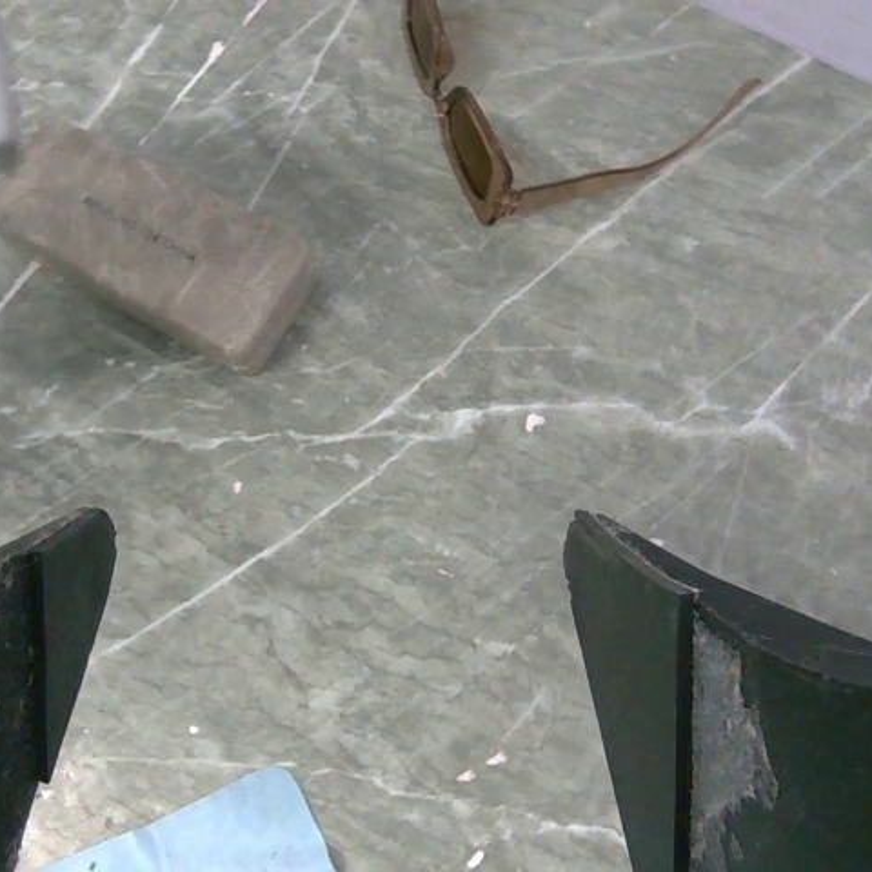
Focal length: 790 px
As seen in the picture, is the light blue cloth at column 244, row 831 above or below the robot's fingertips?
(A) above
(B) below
B
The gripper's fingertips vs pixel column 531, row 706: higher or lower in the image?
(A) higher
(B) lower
A
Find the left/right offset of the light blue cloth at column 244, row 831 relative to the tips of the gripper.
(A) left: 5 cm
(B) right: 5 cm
A
